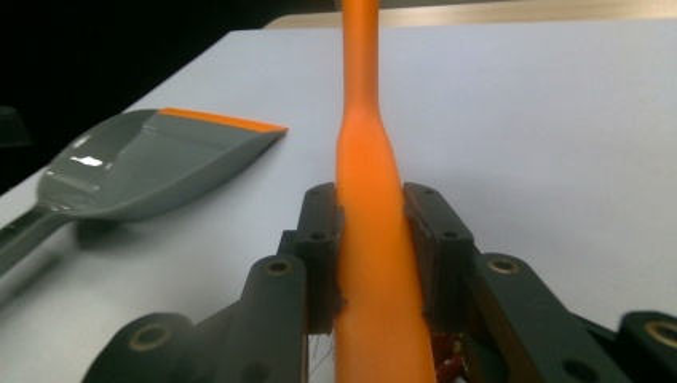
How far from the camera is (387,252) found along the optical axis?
0.285ft

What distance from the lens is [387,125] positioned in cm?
25.2

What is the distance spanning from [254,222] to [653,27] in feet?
1.014

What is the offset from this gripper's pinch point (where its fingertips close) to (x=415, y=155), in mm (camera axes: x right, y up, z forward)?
(41, 29, 109)

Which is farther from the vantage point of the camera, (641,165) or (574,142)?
(574,142)

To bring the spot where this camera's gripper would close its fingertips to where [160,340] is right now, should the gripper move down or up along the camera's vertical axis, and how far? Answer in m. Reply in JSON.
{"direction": "down", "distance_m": 0.018}

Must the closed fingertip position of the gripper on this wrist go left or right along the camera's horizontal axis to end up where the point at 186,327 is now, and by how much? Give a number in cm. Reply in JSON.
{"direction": "left", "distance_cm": 3.5}

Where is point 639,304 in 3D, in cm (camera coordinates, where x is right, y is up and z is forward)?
(11.5, -4.3, 13.1)

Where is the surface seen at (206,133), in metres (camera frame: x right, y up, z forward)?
(-0.116, 0.051, 0.307)

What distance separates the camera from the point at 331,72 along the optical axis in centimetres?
33.5

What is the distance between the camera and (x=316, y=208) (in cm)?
9.4

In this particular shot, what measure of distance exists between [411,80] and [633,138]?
15.3 centimetres

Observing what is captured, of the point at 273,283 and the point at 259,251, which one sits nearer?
the point at 273,283

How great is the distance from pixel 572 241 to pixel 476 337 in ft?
0.377

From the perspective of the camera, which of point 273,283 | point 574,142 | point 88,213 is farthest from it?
point 88,213

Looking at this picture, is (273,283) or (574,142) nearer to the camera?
(273,283)

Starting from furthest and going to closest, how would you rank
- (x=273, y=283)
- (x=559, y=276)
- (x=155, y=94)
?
(x=155, y=94)
(x=559, y=276)
(x=273, y=283)

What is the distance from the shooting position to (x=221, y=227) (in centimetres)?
22.5

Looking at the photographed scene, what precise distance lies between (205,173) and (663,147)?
0.870ft

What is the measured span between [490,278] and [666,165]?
0.170 m

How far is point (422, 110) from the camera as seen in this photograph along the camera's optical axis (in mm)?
253

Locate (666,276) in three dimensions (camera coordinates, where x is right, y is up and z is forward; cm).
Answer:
(12.9, -3.4, 13.5)

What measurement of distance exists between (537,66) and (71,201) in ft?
1.164

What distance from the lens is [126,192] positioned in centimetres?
28.0

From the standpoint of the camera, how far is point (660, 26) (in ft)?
0.801

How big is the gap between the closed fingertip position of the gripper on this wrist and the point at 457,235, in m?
0.040

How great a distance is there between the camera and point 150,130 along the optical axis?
34.0cm
